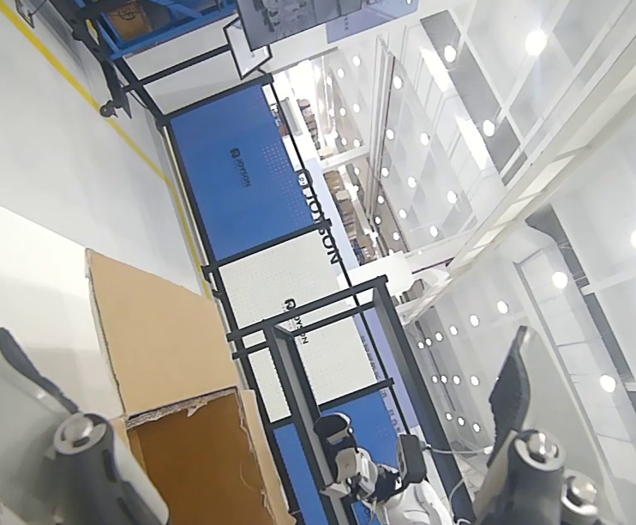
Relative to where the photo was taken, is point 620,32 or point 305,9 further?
point 620,32

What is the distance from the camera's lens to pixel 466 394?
5773 millimetres

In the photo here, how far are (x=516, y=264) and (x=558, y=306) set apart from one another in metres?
0.816

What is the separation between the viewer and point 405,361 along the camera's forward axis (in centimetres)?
108.4

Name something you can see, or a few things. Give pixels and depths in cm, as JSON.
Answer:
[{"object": "open cardboard box", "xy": [171, 370], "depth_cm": 35.1}]

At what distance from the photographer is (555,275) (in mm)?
5317

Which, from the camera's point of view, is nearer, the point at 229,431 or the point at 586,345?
the point at 229,431

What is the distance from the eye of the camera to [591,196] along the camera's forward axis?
192.77 inches

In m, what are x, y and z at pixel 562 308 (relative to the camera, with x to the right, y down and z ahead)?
(3.191, 0.587, 5.251)

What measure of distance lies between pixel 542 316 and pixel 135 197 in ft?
16.840

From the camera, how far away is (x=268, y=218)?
11.941 feet

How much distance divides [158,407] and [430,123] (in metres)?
5.692

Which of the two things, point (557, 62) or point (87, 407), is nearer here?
point (87, 407)

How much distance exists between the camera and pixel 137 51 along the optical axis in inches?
132.89

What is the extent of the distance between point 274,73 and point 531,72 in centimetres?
283.2

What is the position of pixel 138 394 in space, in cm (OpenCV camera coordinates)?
(-12.8, 9.3, 28.1)

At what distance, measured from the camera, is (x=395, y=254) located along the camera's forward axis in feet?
17.969

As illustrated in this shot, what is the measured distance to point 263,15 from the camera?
8.957 ft
